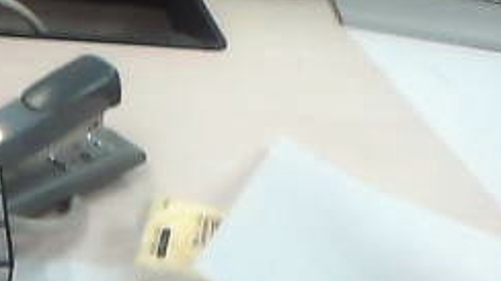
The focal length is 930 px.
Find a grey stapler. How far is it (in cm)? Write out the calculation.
Pixel: (50, 142)
Opposite edges: (14, 101), (68, 195)
Apparent span = √((68 − 14)² + (195 − 101)²) = 108 px
Actual span ≈ 5.2 cm
Depth = focal length × actual span / apparent span = 930 × 5.2 / 108 = 44.8 cm
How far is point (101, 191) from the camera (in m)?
0.456
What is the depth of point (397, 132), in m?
0.573
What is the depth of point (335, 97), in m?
0.597
